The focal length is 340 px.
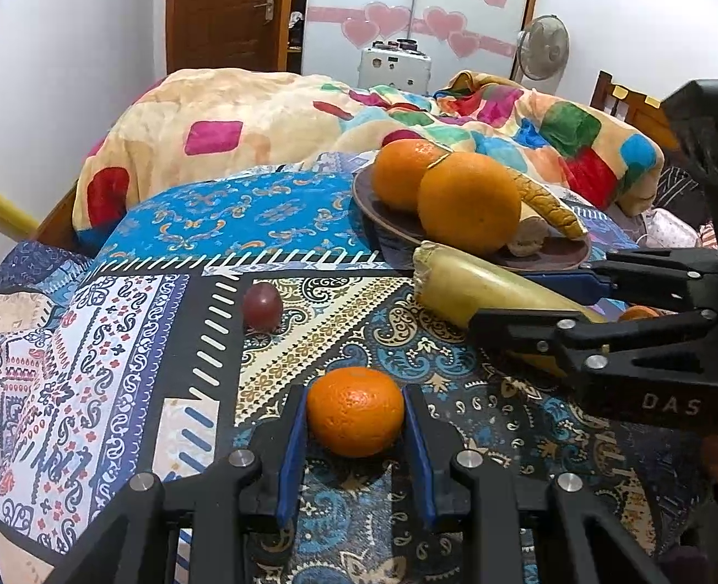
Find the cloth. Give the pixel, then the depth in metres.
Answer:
[147, 351], 0.140 metres

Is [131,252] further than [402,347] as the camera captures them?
Yes

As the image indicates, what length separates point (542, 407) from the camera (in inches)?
5.30

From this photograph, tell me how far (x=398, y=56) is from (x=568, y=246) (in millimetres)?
1640

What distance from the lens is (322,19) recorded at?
4.807 feet

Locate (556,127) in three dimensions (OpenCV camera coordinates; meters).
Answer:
(0.469, -0.399, 0.641)

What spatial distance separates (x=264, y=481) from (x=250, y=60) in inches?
105.64

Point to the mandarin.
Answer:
(355, 412)

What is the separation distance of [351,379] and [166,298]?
125 mm

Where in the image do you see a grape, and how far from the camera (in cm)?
(263, 306), 15.3 cm

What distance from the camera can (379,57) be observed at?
1.406 m

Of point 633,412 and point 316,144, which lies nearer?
point 633,412

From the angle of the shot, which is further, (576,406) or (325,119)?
(325,119)

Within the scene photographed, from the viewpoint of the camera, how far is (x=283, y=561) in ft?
0.264

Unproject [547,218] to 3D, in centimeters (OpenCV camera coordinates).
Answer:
(13.7, -5.5, 21.6)

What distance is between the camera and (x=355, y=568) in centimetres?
8.1

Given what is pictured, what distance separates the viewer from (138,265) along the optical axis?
7.41 inches

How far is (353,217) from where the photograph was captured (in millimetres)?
248

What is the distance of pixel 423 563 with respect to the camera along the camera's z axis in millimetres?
82

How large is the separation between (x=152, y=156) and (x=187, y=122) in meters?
0.083
